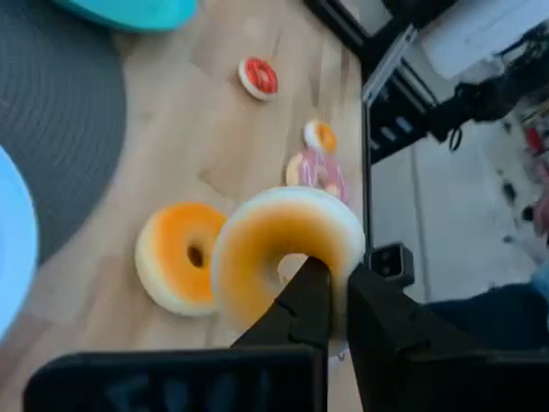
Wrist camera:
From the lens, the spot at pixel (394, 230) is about 208.4 cm away.
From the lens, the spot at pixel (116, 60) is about 31.6 cm away.
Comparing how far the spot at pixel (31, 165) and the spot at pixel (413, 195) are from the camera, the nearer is the spot at pixel (31, 165).
